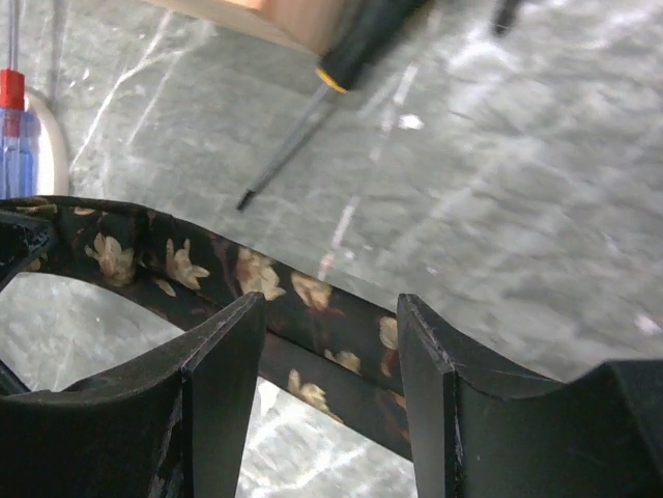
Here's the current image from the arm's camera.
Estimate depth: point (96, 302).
I'd say 27.5 centimetres.

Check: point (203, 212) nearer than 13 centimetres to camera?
No

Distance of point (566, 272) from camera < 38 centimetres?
Yes

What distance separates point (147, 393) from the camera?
It's about 6.8 centimetres away.

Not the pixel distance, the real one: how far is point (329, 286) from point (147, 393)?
Roughly 13.0 centimetres.

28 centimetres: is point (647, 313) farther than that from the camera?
No

